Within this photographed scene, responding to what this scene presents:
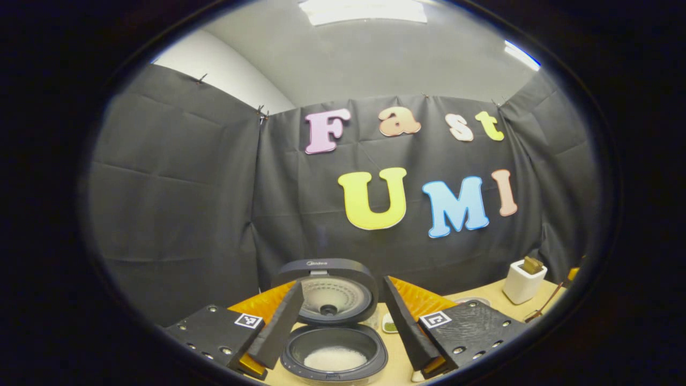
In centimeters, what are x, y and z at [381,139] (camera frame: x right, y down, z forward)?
(22.5, -35.7, 92.7)

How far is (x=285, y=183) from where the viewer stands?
956 millimetres

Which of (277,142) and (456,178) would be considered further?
(277,142)

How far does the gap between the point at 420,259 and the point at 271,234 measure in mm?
812

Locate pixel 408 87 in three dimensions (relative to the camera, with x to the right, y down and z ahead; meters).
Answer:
(1.041, -1.917, 2.069)

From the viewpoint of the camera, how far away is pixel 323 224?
84.7cm

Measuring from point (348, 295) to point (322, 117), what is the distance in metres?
1.13

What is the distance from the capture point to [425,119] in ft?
2.99

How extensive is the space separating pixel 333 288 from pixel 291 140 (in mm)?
1026

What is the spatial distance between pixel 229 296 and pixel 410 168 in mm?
1241

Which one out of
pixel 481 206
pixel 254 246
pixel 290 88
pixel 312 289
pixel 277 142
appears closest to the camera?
pixel 312 289

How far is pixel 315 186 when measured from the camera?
0.91 metres

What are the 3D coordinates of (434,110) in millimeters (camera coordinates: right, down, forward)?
(631, -650, 920)

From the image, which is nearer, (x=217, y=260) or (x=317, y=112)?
(x=217, y=260)

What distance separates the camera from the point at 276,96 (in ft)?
7.37

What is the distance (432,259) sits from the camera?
70.7 cm

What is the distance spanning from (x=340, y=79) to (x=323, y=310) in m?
2.92

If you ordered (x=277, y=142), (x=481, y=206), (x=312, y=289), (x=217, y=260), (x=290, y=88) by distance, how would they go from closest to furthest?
1. (x=312, y=289)
2. (x=217, y=260)
3. (x=481, y=206)
4. (x=277, y=142)
5. (x=290, y=88)

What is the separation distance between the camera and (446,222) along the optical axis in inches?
29.18

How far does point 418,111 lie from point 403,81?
68.22 inches

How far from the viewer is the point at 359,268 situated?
0.29m

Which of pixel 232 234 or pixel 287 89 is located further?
pixel 287 89

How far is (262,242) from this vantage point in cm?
87.5
